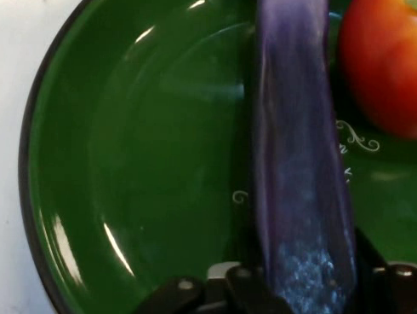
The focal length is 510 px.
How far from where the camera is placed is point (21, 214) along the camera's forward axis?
222 mm

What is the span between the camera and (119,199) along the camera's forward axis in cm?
21.9

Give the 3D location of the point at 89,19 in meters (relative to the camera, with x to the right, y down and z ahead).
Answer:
(-0.049, -0.056, 0.215)

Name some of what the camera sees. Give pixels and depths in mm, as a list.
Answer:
- green plate (149, 176): 224 mm

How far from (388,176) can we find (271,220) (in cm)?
8.9

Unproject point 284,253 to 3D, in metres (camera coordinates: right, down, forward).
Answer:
(0.024, 0.030, 0.161)

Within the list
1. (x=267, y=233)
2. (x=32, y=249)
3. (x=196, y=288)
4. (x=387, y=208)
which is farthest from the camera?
(x=387, y=208)

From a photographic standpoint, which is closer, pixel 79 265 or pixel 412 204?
pixel 79 265

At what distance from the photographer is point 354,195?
227mm

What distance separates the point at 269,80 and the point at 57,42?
3.56 inches

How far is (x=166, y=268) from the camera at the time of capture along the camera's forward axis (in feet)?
0.693

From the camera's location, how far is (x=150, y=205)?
0.220m

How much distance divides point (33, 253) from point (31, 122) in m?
0.050

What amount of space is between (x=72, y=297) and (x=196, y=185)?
70mm

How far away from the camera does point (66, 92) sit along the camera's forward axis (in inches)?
8.35

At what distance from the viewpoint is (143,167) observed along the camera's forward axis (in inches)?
8.86

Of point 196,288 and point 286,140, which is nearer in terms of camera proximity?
point 196,288

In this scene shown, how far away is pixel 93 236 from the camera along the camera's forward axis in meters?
0.205
